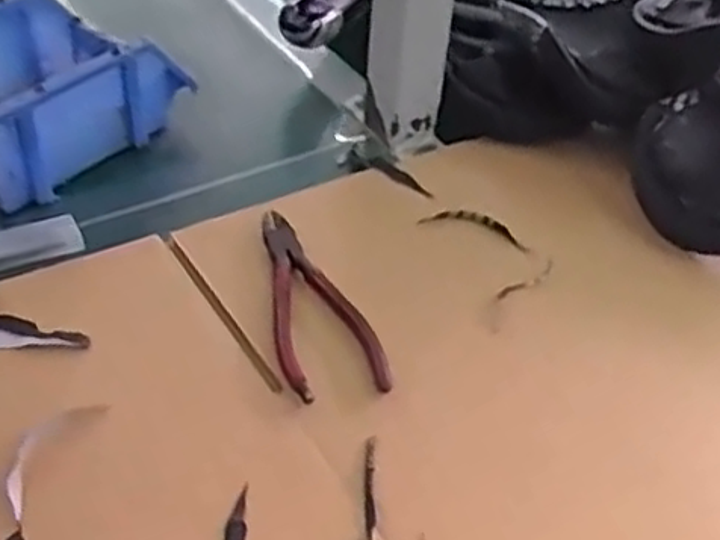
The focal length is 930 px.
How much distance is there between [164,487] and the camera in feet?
1.47

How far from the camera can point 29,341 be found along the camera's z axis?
515 millimetres

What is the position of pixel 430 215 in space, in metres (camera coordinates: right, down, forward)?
(0.047, -0.034, 0.625)

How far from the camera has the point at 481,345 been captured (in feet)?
1.78

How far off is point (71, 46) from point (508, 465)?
0.45m

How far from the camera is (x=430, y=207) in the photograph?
627 mm

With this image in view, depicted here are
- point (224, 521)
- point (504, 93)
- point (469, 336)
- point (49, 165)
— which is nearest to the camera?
point (224, 521)

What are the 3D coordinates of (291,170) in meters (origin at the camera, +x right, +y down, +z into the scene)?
(-0.048, -0.067, 0.667)

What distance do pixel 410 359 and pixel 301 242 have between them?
0.11 metres

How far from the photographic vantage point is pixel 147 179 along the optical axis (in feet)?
2.19

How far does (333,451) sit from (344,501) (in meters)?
0.03

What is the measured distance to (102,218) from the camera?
2.084ft

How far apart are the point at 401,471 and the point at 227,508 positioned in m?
0.09

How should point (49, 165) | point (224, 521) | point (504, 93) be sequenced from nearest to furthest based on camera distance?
point (224, 521)
point (49, 165)
point (504, 93)

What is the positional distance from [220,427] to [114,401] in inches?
2.31

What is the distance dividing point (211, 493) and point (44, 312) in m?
0.16

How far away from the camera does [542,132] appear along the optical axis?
69.6 centimetres

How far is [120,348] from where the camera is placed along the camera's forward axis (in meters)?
0.51

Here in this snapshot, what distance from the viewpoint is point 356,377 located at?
51.2 cm

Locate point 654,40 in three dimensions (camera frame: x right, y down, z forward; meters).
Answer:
(0.207, -0.159, 0.679)

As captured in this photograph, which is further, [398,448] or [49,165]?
[49,165]

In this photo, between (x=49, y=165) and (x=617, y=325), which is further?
(x=49, y=165)

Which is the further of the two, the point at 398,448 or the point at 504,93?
the point at 504,93
